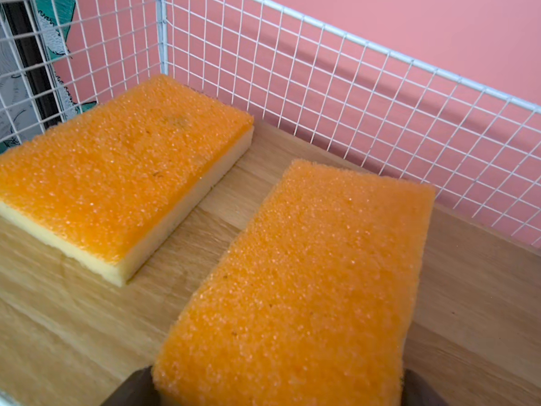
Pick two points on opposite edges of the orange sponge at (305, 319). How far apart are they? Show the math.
True span ≈ 6.9 cm
Edges: (189, 300), (405, 336)
Span in the image = √((405 - 189)² + (336 - 300)²) = 219 px
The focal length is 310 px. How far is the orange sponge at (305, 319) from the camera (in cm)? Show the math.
Distance from the camera = focal length × true span / span in the image = 310 × 6.9 / 219 = 9.8 cm
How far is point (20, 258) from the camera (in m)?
0.119
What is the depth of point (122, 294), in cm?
11.8
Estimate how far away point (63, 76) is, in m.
0.578
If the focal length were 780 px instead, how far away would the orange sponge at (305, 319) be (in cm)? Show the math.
Distance from the camera = focal length × true span / span in the image = 780 × 6.9 / 219 = 24.6 cm
